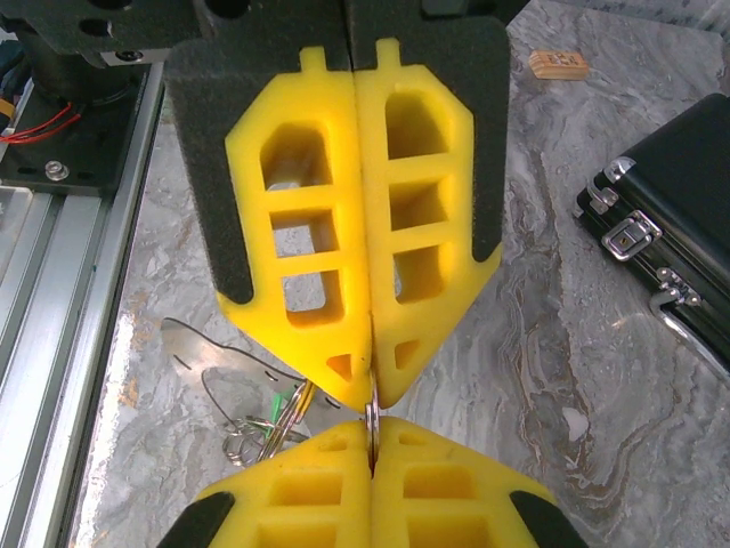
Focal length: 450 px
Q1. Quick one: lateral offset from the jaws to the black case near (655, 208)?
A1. The lateral offset of the black case near (655, 208) from the gripper fingertips is 21.0cm to the right.

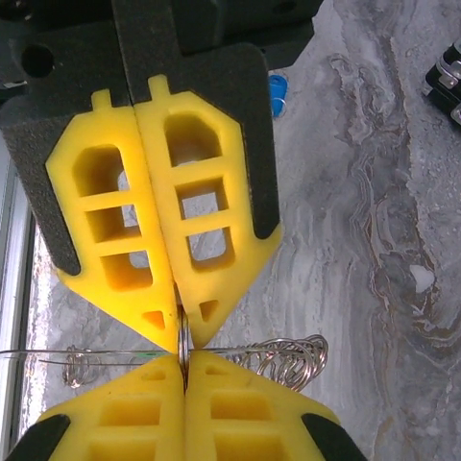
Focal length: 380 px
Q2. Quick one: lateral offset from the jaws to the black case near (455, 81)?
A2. The lateral offset of the black case near (455, 81) from the gripper fingertips is 22.7cm to the right.

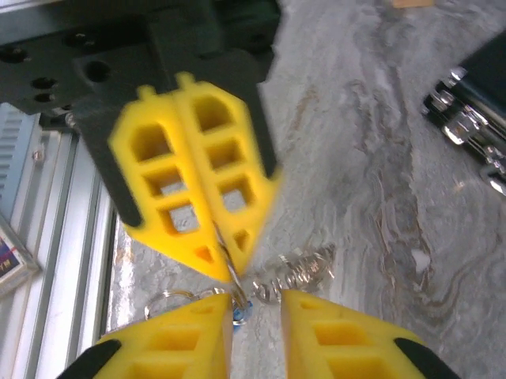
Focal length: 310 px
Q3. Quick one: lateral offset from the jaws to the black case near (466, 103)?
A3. The lateral offset of the black case near (466, 103) from the gripper fingertips is 21.5cm to the right.

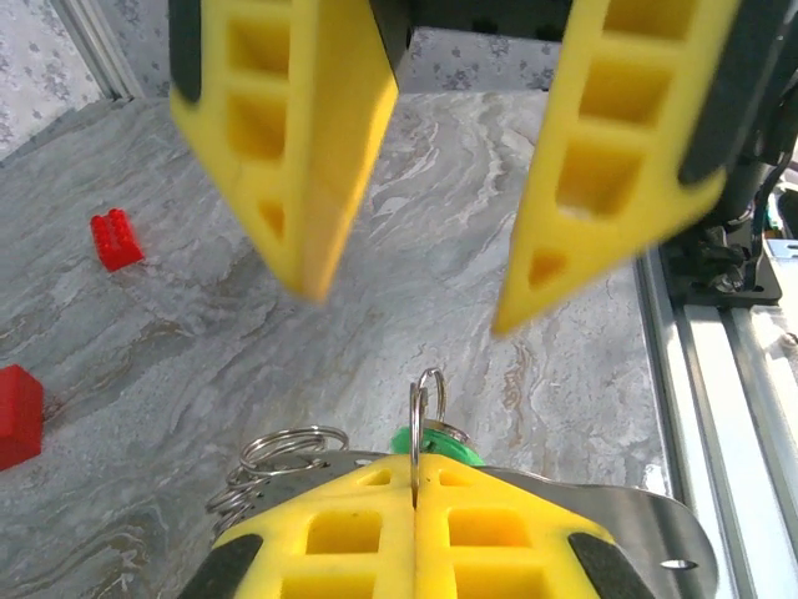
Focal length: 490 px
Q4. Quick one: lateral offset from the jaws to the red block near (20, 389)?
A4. The lateral offset of the red block near (20, 389) from the gripper fingertips is 25.9cm to the left.

